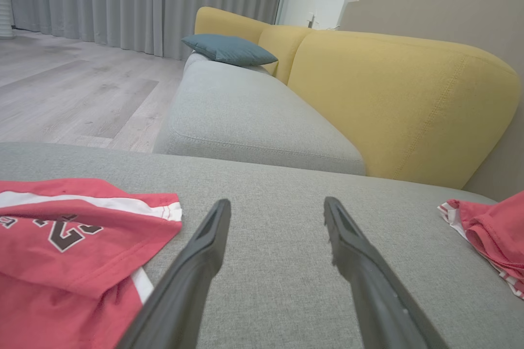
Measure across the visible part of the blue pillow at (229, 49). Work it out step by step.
Actual size ≈ 66.1 cm
Edges: (182, 39), (277, 60)
Size in pixels = √((277 − 182)² + (60 − 39)²) = 97 px
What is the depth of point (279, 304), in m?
0.187
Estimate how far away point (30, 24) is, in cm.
255.6
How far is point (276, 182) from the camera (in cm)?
35.3
